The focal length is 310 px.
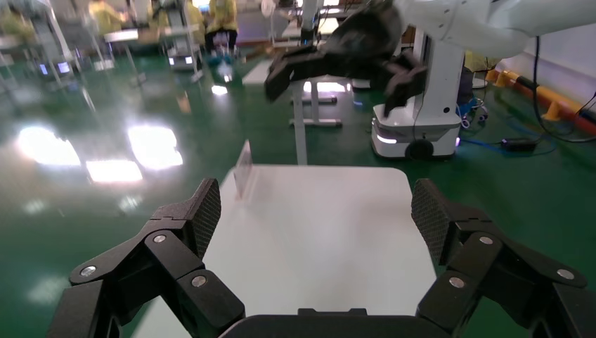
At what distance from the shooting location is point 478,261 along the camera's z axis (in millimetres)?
94

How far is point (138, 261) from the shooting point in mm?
103
